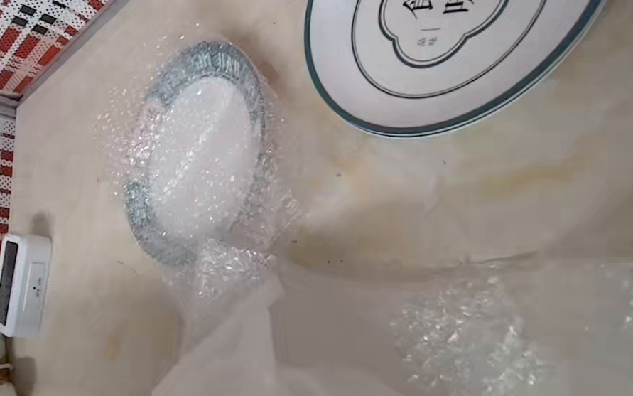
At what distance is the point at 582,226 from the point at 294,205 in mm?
172

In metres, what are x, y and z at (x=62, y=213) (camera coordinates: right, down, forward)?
(-0.356, 0.020, 0.610)

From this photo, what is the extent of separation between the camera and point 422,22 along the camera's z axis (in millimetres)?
343

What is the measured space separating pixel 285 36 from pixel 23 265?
465 mm

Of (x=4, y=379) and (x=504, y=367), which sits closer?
(x=504, y=367)

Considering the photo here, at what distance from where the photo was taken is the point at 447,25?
33.2cm

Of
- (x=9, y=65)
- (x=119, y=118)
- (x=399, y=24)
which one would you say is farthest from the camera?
(x=9, y=65)

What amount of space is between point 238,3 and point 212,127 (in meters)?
0.12

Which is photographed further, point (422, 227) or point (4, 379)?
point (4, 379)

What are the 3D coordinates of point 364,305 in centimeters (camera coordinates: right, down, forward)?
(2.7, 6.5, 33.1)

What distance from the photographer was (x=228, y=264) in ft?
1.31

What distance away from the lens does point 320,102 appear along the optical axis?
0.38m

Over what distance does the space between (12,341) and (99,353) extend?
27.1 centimetres

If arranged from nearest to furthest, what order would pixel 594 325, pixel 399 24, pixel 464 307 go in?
pixel 594 325 < pixel 464 307 < pixel 399 24

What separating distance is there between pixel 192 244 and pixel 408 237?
0.20 meters

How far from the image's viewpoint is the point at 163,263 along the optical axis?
439 mm

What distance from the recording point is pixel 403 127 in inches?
12.87

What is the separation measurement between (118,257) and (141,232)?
79 millimetres

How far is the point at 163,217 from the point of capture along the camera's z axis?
458mm

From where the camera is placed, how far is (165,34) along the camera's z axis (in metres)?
0.53

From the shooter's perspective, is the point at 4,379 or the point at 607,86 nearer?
the point at 607,86

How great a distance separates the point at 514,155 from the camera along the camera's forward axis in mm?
302

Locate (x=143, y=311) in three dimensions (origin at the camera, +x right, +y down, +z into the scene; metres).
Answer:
(-0.179, 0.110, 0.468)
